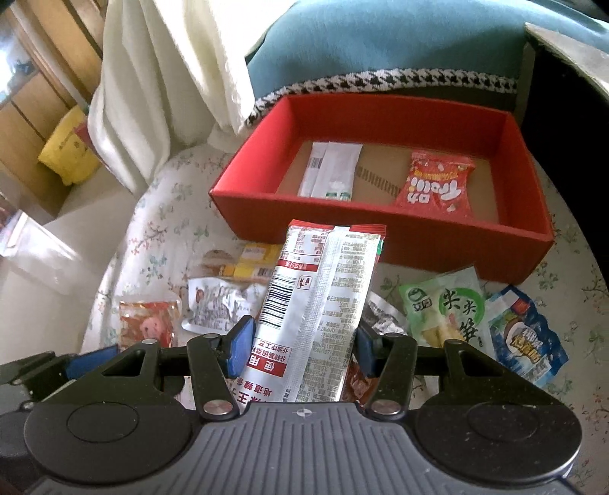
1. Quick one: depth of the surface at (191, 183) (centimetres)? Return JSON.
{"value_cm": 37}
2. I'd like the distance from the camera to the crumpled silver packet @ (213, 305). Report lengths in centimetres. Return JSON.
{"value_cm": 24}
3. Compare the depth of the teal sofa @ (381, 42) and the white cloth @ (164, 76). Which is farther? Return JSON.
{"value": "white cloth"}
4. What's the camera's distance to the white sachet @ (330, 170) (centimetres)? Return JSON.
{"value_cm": 31}
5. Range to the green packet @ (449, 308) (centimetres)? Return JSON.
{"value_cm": 19}
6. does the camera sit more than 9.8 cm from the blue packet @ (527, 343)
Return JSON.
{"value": true}
